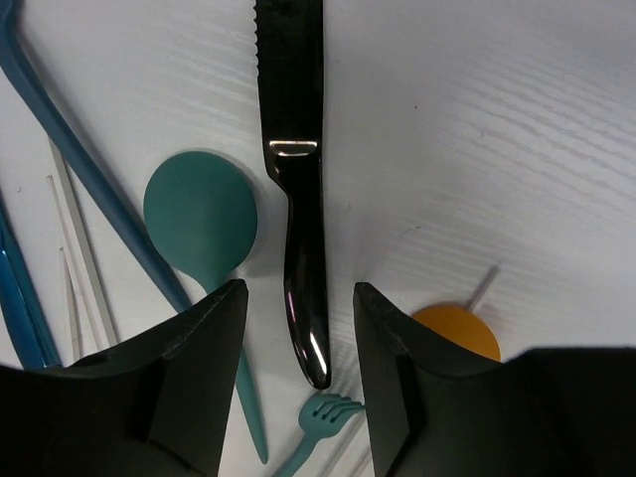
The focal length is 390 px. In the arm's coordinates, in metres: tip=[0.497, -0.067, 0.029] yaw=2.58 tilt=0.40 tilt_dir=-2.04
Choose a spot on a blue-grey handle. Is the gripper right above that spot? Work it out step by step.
Blue-grey handle: at (18, 70)
Where the gripper would land: (299, 288)
Gap right in the picture ~ -0.085 m
Gap up in the picture ~ 0.077 m
Picture right, in the arm's axes = (cos(yaw), sin(yaw)) = (cos(2.58), sin(2.58)) = (-0.846, 0.533)
Picture up, in the arm's axes = (-sin(yaw), cos(yaw)) = (-0.533, -0.846)
Move = gap right * picture right + gap up * picture up = -0.085 * (-0.846, 0.533) + 0.077 * (-0.533, -0.846) = (0.031, -0.110) m
Goal = tip + move = (0.497, -0.067) + (0.031, -0.110) = (0.528, -0.177) m
Distance to move = sqrt(0.031**2 + (-0.110)**2) = 0.114 m
Lined up (within 0.02 m)? 0.114 >= 0.02, so no
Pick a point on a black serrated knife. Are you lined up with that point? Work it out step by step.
Black serrated knife: at (288, 24)
Where the gripper would land: (299, 288)
Gap right in the picture ~ -0.002 m
Gap up in the picture ~ 0.089 m
Picture right, in the arm's axes = (cos(yaw), sin(yaw)) = (cos(2.58), sin(2.58)) = (-0.846, 0.533)
Picture up, in the arm's axes = (-sin(yaw), cos(yaw)) = (-0.533, -0.846)
Move = gap right * picture right + gap up * picture up = -0.002 * (-0.846, 0.533) + 0.089 * (-0.533, -0.846) = (-0.046, -0.076) m
Goal = tip + move = (0.497, -0.067) + (-0.046, -0.076) = (0.451, -0.143) m
Distance to move = sqrt((-0.046)**2 + (-0.076)**2) = 0.089 m
Lined up (within 0.02 m)? 0.089 >= 0.02, so no
